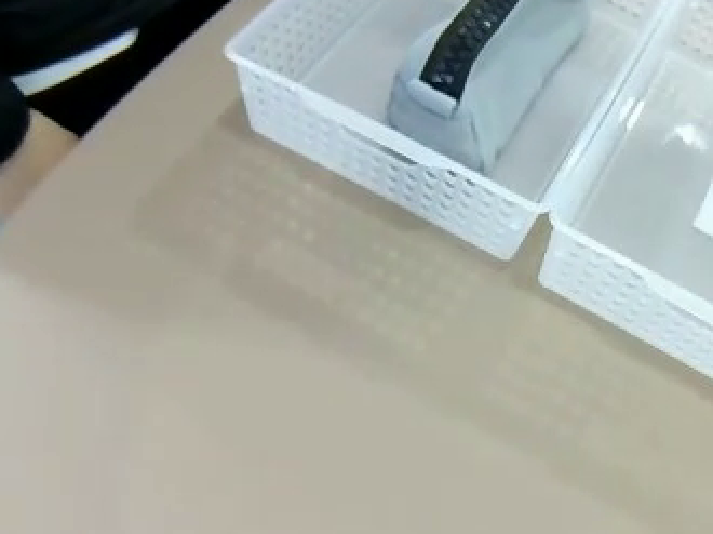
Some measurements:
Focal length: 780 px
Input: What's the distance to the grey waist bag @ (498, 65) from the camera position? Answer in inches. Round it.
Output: 19 in.
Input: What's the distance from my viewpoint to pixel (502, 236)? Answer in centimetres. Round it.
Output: 46 cm.
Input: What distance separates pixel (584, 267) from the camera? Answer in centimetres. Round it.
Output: 43 cm.
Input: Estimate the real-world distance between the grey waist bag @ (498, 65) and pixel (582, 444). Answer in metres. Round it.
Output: 0.24 m.
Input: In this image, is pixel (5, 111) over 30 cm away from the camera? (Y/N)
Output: Y.
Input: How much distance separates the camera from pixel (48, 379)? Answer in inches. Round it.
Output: 17 in.
